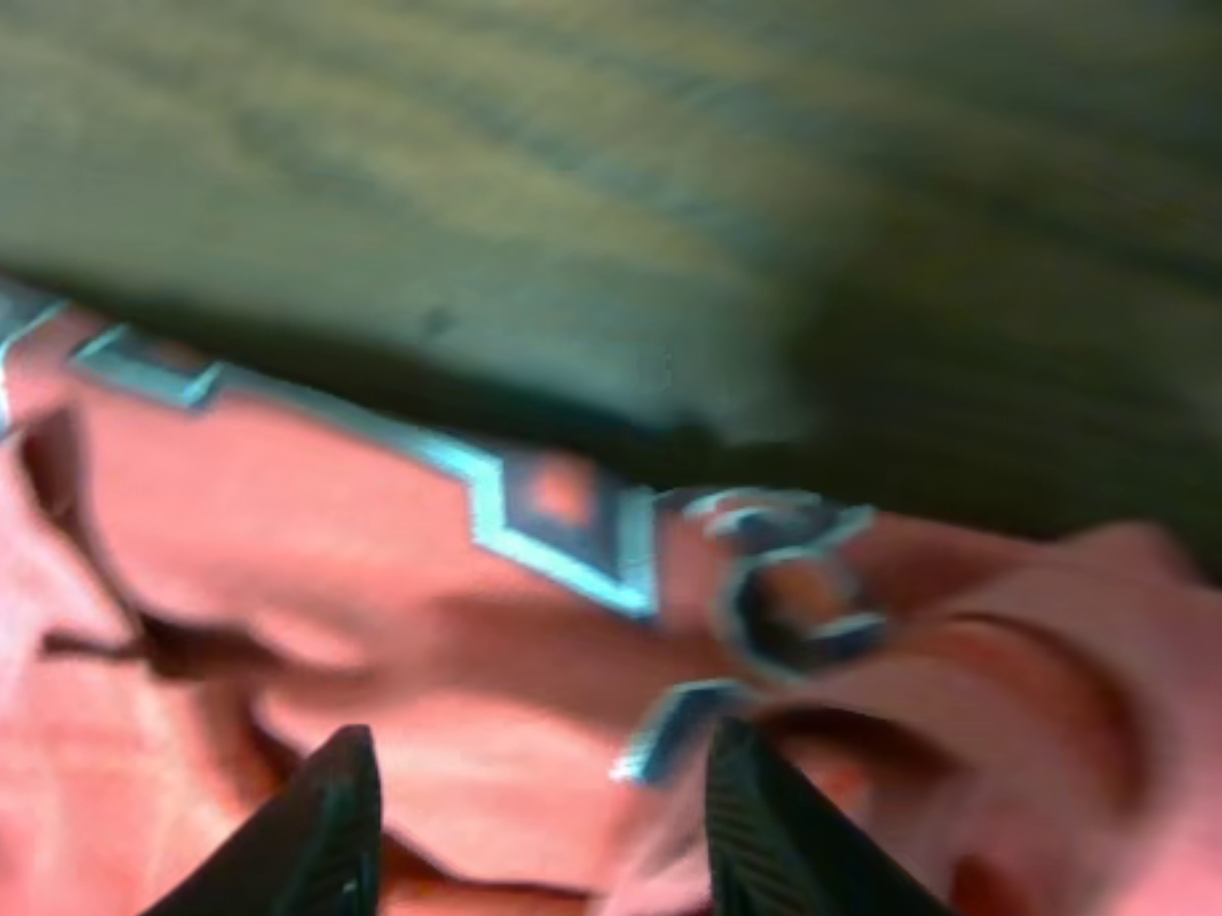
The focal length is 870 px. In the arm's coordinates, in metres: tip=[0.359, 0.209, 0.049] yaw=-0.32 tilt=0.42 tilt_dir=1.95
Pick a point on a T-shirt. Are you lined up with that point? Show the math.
T-shirt: pixel (94, 563)
Going straight down, the gripper lands at: (599, 692)
Offset right in the image ~ -0.087 m
Offset up in the image ~ 0.014 m
Image right, in the arm's axes = (cos(yaw), sin(yaw)) = (cos(-0.32), sin(-0.32)) = (0.949, -0.315)
Image up, in the arm's axes = (-sin(yaw), cos(yaw)) = (0.315, 0.949)
Move = offset right * image right + offset up * image up = -0.087 * (0.949, -0.315) + 0.014 * (0.315, 0.949) = (-0.078, 0.041) m
Target = tip + move = (0.359, 0.209) + (-0.078, 0.041) = (0.281, 0.250) m
Distance to move = sqrt((-0.078)**2 + 0.041**2) = 0.088 m
Lined up (within 0.02 m)? 0.088 >= 0.02, so no
